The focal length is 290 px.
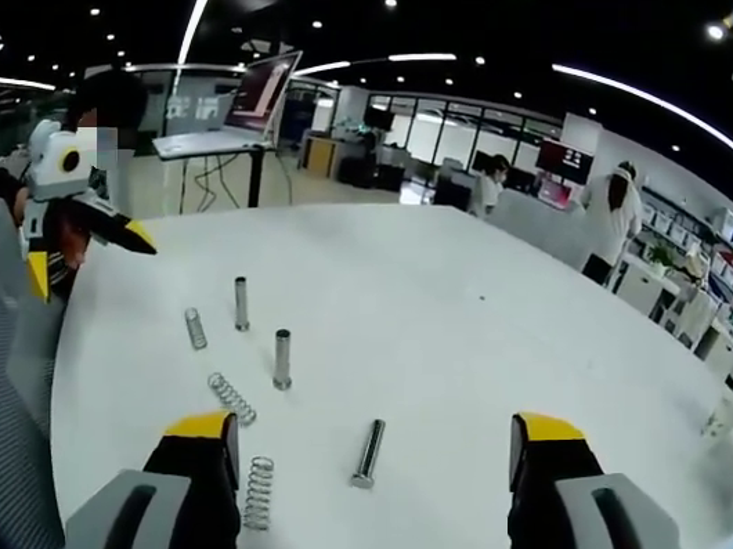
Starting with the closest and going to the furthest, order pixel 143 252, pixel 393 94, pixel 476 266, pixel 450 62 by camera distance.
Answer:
1. pixel 143 252
2. pixel 476 266
3. pixel 450 62
4. pixel 393 94

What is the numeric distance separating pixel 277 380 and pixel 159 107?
5.92 m

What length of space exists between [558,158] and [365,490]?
161.00 inches

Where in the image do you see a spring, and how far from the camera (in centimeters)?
(256, 491), 14.2 centimeters

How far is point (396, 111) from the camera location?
16.684 feet

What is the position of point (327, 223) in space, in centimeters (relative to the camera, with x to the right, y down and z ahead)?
(-8.7, -11.5, 64.4)

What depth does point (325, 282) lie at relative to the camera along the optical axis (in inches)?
16.06

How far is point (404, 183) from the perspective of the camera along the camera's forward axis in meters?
5.18

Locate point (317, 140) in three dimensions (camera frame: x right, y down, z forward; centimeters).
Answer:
(-87.3, -242.6, 484.7)

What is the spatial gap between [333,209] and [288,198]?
2.79 m

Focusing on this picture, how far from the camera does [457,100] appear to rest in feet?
15.00

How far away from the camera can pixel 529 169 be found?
4089mm

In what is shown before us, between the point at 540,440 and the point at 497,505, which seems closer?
the point at 540,440

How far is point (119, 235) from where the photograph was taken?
22.4 centimetres

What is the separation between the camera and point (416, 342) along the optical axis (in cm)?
32.7

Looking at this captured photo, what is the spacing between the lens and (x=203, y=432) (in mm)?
69

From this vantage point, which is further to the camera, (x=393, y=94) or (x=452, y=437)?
(x=393, y=94)

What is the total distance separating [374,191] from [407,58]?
243.5cm
